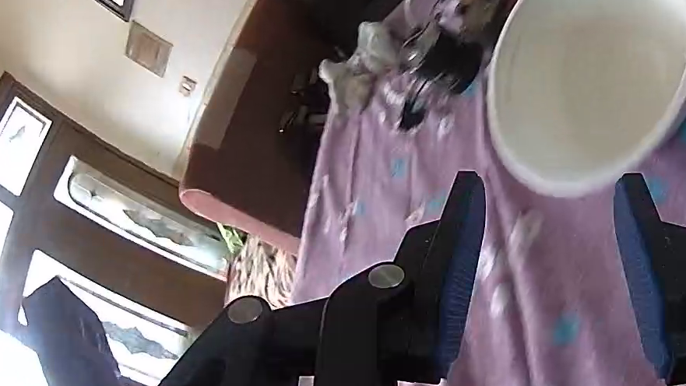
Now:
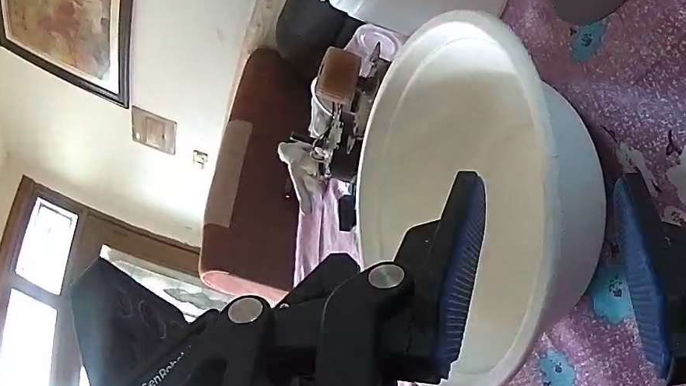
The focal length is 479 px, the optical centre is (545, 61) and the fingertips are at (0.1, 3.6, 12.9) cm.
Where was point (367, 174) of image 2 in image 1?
[504, 50]
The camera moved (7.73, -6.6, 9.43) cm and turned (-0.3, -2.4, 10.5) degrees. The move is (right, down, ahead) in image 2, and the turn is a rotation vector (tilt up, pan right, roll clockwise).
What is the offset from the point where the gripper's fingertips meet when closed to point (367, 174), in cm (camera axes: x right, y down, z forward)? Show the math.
Match in image 1: (504, 50)
Lens distortion: too large to triangulate
Estimated depth ~ 23.3 cm
Right of the camera ~ -9.3 cm
Down from the camera ~ 5.9 cm
From the fingertips = (right, down, depth) - fingertips = (-9.3, 5.9, 23.3) - (0.1, 3.6, 12.9) = (-9.4, 2.3, 10.4) cm
Between the fingers? no
